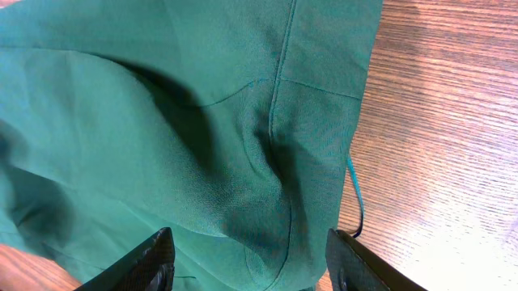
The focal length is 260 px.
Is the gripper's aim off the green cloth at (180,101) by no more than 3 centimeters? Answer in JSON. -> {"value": false}
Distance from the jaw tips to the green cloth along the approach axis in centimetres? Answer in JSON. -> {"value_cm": 12.4}
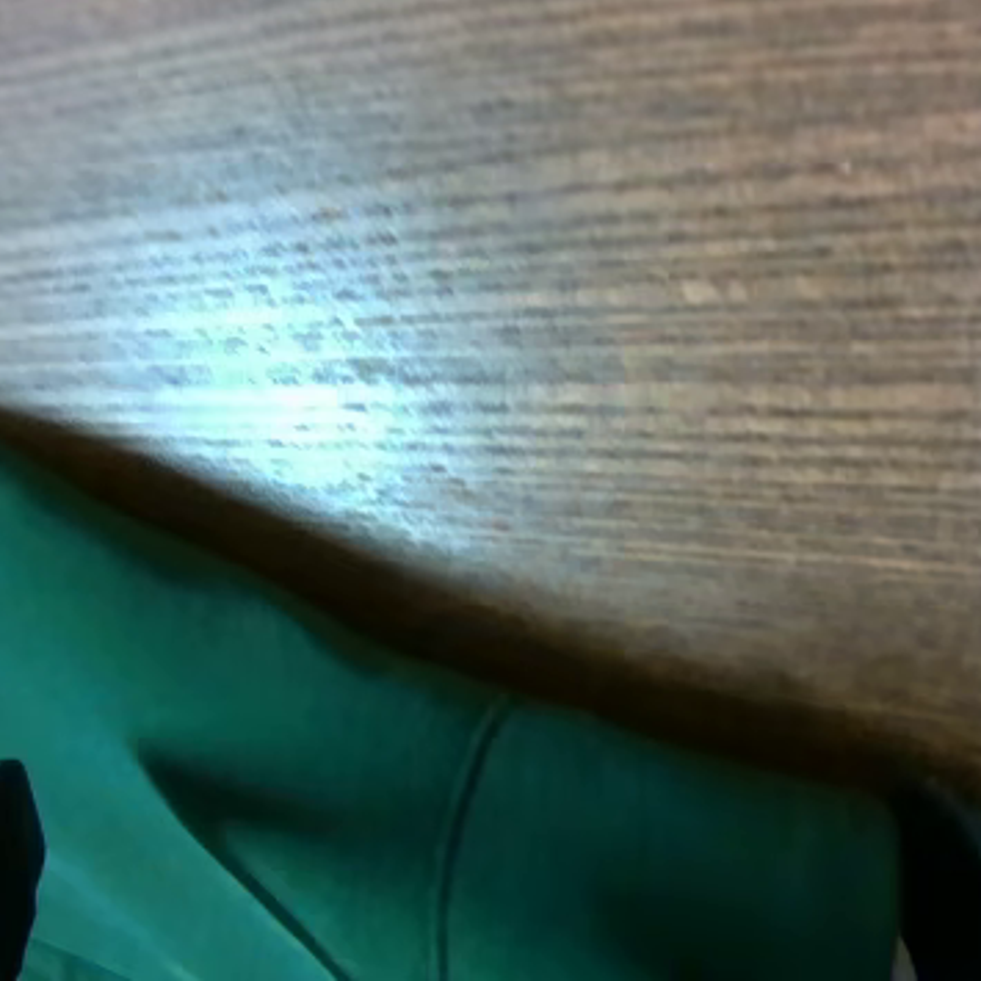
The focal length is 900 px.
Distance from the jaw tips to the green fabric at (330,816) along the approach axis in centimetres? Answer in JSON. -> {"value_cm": 1.5}
